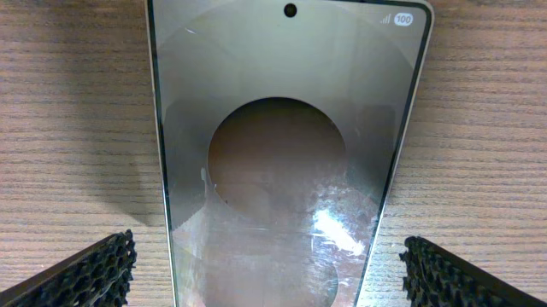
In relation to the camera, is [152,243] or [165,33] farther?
[152,243]

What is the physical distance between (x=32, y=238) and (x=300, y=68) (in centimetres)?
12.4

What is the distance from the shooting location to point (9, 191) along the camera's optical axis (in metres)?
0.102

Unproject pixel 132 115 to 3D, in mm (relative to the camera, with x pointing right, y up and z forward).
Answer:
(-48, 13, 92)

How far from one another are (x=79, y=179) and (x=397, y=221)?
0.123 meters

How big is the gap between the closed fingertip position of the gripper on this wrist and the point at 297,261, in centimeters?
2.6

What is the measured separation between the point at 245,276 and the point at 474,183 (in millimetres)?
100

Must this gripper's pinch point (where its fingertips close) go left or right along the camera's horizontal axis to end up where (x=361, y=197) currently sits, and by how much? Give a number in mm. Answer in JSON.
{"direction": "right", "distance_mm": 33}

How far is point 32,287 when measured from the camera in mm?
62

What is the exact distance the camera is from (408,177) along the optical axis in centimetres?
10.4

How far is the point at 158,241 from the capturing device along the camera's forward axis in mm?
113

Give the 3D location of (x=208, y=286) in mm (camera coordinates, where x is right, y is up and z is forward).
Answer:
(-30, -58, 121)

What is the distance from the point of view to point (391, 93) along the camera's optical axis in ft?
0.301

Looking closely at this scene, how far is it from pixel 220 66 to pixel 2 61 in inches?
2.64

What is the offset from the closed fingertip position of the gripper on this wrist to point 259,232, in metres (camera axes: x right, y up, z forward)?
(-0.006, 0.003, 0.015)

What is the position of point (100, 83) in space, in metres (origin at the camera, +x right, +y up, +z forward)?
(-0.056, 0.022, 0.088)

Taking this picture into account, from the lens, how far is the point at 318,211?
0.107m

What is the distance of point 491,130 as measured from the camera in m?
0.097

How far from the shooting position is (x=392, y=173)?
10.3 cm

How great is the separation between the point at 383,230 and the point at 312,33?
3.19 inches

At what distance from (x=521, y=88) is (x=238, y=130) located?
9.6cm

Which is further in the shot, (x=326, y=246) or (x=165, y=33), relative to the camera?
(x=326, y=246)

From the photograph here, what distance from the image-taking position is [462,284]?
0.226 feet

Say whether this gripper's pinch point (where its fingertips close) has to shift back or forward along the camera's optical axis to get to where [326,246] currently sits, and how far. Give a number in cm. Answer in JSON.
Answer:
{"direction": "forward", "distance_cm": 1.9}
